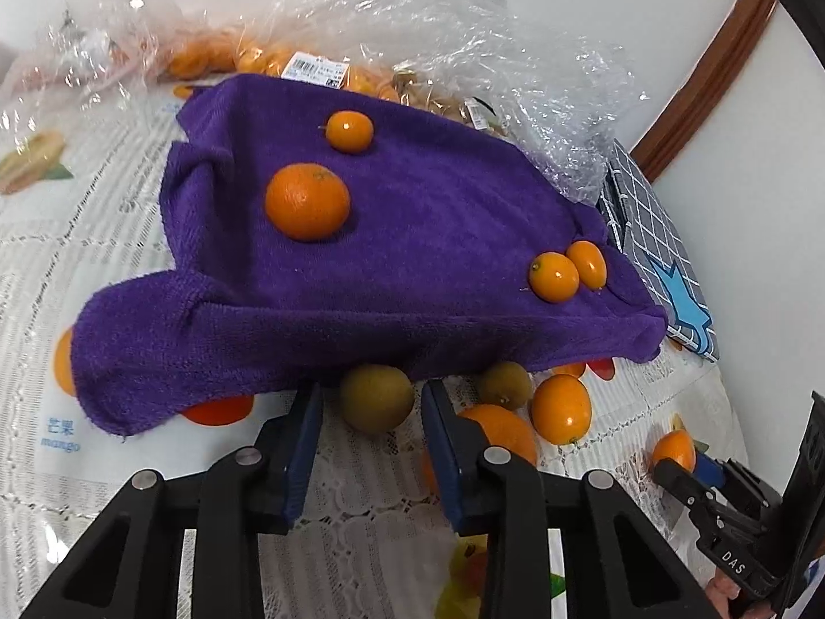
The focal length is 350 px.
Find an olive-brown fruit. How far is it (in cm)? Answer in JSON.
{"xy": [377, 398], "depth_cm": 11.5}
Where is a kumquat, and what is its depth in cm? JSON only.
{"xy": [561, 409], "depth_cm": 14.1}
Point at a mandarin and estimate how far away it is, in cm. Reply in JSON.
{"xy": [307, 200], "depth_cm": 15.1}
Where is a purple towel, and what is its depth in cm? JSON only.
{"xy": [434, 223], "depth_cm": 22.2}
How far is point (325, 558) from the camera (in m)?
0.10
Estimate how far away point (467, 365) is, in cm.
15.1
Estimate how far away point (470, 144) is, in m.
0.29
